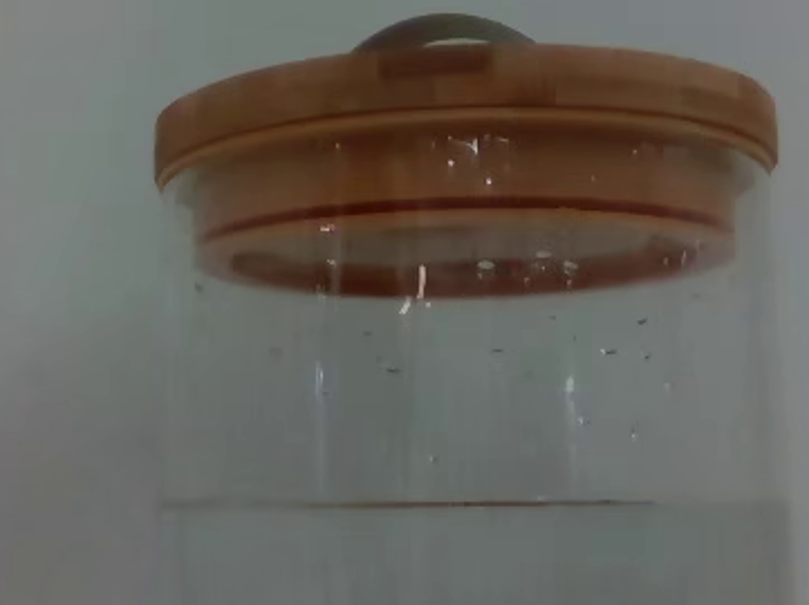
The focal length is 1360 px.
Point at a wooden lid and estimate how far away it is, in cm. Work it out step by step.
Pixel: (377, 88)
Edge pixels: (174, 103), (763, 88)
Size in the image = √((763 - 174)² + (103 - 88)²) = 589 px
Actual size ≈ 12.8 cm
Distance from the camera = focal length × actual size / size in the image = 1360 × 12.8 / 589 = 29.6 cm
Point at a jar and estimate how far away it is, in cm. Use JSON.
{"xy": [476, 514], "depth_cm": 28.7}
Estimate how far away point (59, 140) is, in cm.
43.7
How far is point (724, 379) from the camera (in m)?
0.518
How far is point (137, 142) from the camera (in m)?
0.444
